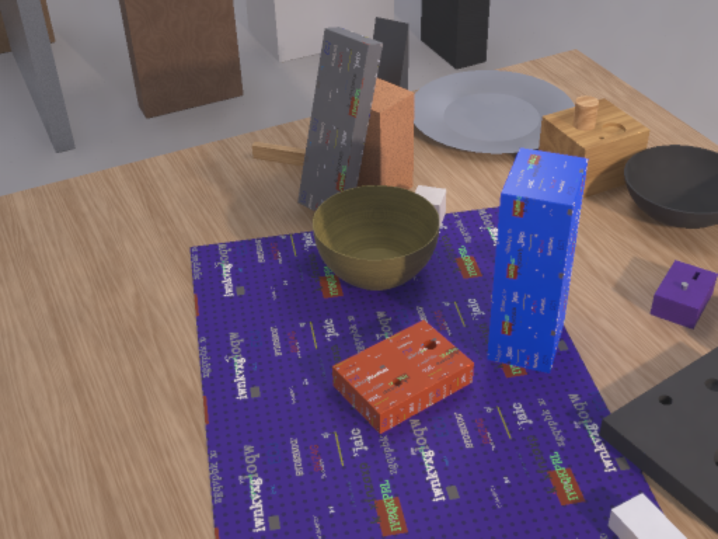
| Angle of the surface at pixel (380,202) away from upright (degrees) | 12° |
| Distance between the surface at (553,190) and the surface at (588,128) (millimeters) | 392 millimetres |
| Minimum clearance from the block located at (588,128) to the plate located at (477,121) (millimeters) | 15 millimetres |
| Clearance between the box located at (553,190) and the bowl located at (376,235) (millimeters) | 92 millimetres |
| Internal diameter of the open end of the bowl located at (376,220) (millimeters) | 149 millimetres |
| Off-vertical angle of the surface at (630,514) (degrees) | 90° |
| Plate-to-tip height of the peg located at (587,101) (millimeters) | 36 millimetres |
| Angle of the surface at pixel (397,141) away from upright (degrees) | 0° |
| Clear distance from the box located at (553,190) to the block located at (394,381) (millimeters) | 35 millimetres |
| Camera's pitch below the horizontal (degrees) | 39° |
